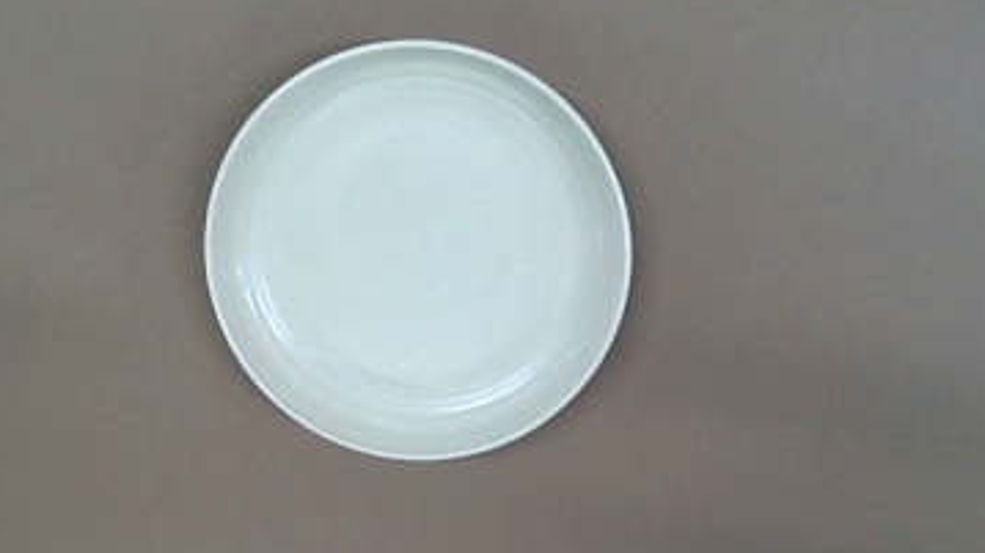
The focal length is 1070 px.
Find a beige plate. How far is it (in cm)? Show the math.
Location: (419, 248)
Opposite edges: (204, 250), (634, 250)
Span in the image = 634 - 204 = 430 px
Physical span ~ 19.9 cm
Depth = focal length * physical span / span in the image = 1070 * 19.9 / 430 = 49.5 cm
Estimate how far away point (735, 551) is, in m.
0.557
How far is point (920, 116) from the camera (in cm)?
48.1
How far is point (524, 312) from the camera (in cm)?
51.9
